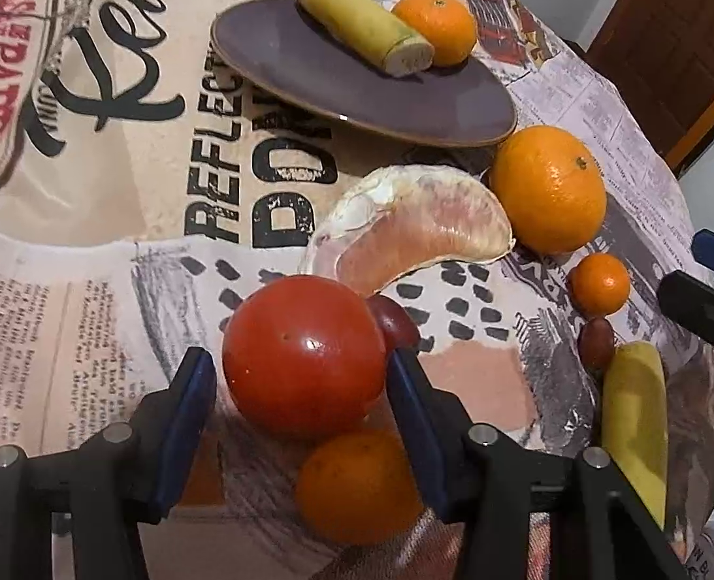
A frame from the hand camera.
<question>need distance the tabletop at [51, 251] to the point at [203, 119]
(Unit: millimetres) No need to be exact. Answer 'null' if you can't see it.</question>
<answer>about 96 millimeters</answer>
